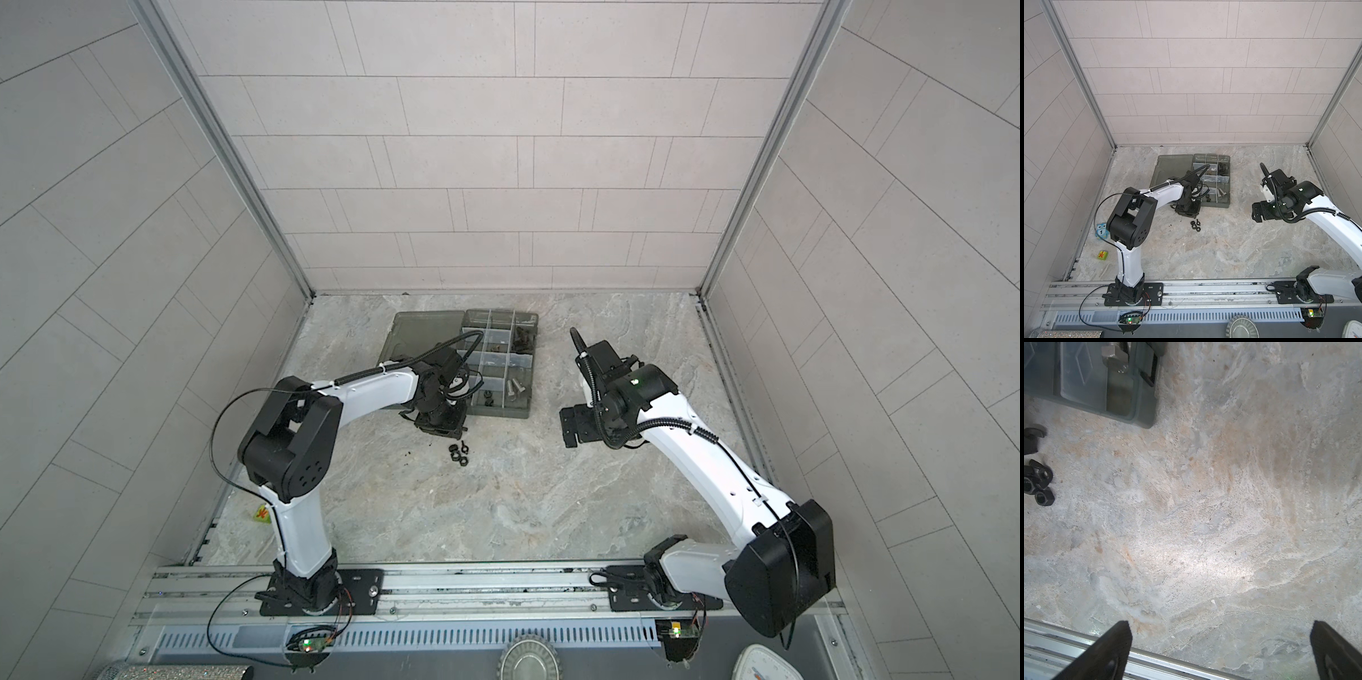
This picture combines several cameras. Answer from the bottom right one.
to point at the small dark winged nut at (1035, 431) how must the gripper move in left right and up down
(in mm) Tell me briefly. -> About 228 millimeters left and 79 millimeters up.
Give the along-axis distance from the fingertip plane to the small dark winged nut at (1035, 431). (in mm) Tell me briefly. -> Around 203 millimeters to go.
